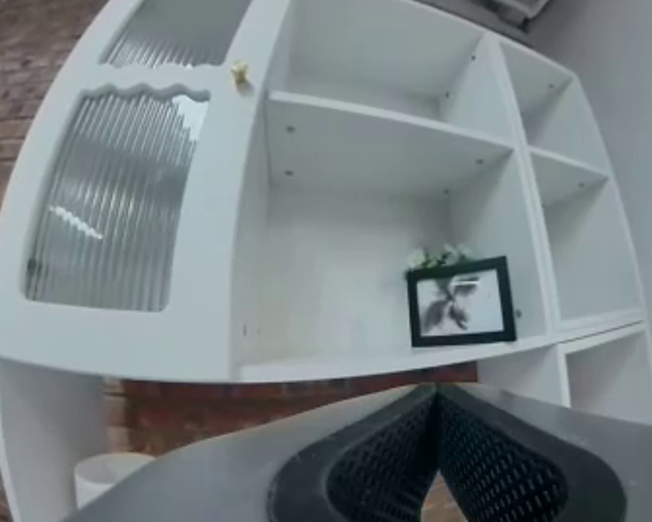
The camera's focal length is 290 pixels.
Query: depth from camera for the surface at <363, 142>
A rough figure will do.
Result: around 43 cm
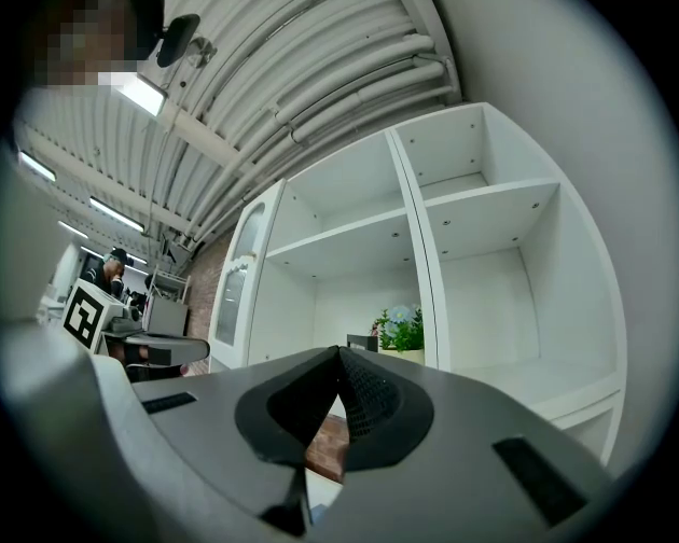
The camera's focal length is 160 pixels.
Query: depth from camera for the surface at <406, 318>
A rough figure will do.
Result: around 32 cm
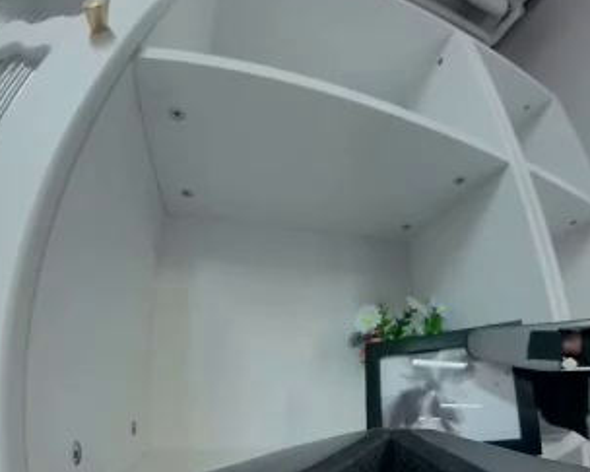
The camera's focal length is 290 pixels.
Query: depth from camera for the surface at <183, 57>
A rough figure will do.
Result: around 23 cm
